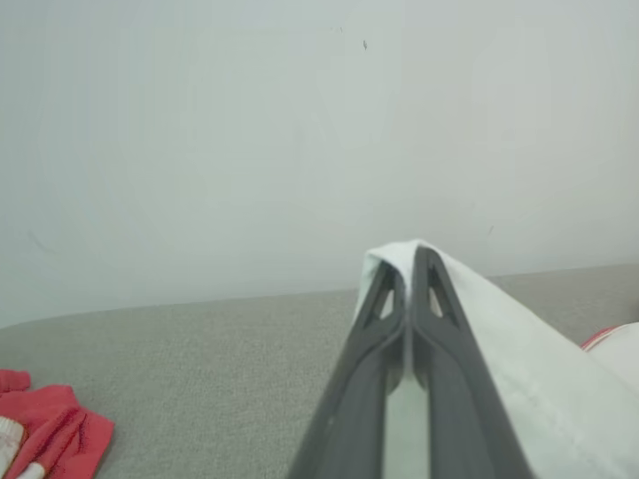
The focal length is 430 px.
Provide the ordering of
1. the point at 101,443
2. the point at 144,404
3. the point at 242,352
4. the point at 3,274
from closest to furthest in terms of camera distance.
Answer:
the point at 101,443 → the point at 144,404 → the point at 242,352 → the point at 3,274

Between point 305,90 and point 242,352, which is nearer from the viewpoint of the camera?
point 242,352

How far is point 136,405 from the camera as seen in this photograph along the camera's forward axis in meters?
0.32

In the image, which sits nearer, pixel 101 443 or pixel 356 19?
pixel 101 443

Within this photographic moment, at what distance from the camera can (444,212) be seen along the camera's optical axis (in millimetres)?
602

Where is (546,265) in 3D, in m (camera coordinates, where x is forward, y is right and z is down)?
(0.632, 0.365, 0.041)

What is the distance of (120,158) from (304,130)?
223 millimetres

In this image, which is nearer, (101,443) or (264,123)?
(101,443)

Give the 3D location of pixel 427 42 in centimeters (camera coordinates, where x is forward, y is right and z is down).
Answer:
(52.8, 13.7, -25.1)

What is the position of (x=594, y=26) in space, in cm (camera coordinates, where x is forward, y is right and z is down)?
(51.8, 36.9, -29.3)

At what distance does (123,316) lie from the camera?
0.46 m

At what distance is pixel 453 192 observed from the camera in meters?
0.59

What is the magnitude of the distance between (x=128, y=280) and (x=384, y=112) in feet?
1.33

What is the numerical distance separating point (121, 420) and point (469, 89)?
0.52 m

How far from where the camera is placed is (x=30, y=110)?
1.804 feet

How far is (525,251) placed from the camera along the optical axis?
625 millimetres

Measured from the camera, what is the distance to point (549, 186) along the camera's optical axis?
59.0cm

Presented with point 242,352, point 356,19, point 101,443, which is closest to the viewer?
point 101,443

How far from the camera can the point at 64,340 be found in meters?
0.42

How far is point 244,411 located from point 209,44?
42.0cm

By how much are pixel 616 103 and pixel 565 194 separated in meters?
0.15

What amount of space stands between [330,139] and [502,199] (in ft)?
0.87

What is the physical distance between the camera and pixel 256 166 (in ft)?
1.89
